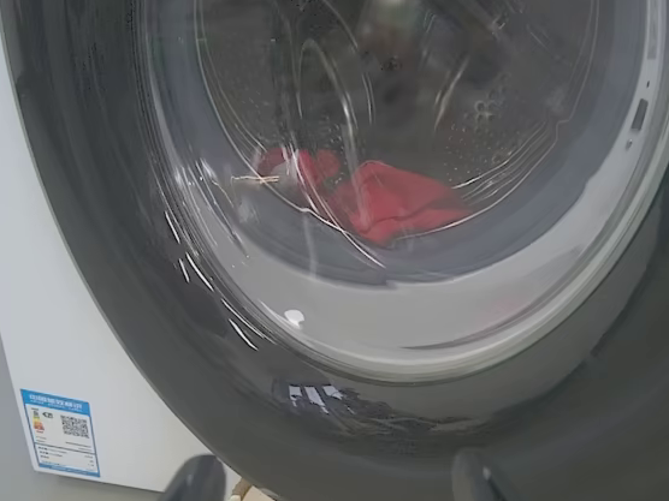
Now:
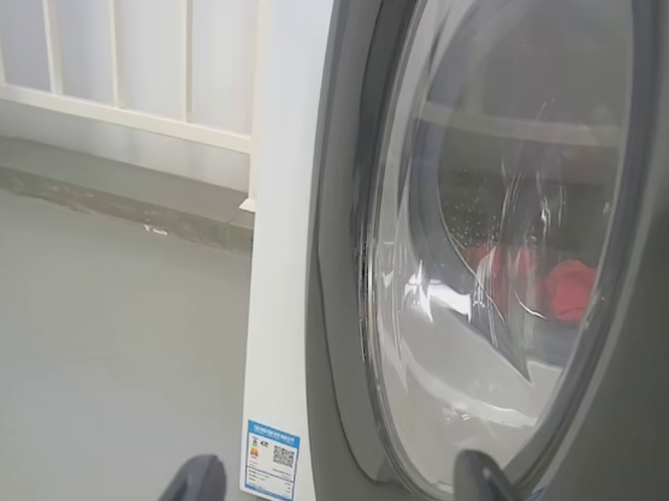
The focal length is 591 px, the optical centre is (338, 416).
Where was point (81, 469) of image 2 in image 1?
out of view
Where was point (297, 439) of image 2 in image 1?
[86, 404]
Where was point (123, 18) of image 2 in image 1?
out of view
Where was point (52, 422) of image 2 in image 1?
out of view
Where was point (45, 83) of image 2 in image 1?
out of view
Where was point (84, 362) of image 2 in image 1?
out of view
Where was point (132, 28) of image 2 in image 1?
out of view
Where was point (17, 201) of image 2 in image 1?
out of view
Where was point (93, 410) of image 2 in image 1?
out of view
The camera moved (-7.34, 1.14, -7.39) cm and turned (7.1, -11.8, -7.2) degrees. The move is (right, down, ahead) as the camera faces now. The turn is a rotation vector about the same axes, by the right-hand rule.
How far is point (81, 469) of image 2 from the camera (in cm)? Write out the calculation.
Match in image 1: out of view, so can't triangulate
Depth by eye ≈ 70.3 cm
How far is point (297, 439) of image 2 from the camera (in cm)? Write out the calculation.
Match in image 1: (86, 404)
Lens distortion: small
Corrected for the turn = (86, 404) rotated by (-7.1, 11.8, 7.2) degrees = (218, 454)
Disparity in x = 218 - 297 = -79 px
Pixels from centre = 218 - 338 = -120 px
Depth = (focal length × move right - pixels from centre × move ahead) / disparity = (591 × (-7.34) - (-120) × (-7.39)) / (-79) = (-4337.94 - 886.8) / (-79) = -5224.74 / (-79) = 66.1 cm
